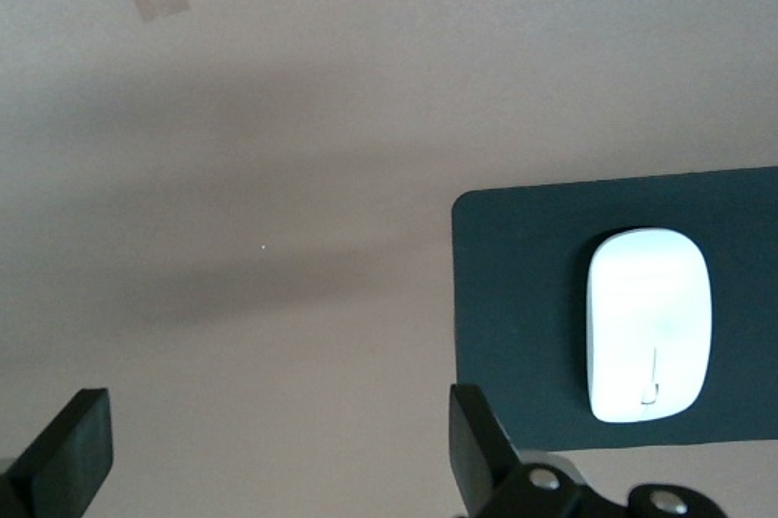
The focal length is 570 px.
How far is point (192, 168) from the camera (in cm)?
28.5
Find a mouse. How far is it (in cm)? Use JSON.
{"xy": [647, 326], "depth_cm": 28.1}
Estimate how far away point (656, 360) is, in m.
0.286
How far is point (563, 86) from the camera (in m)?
0.269
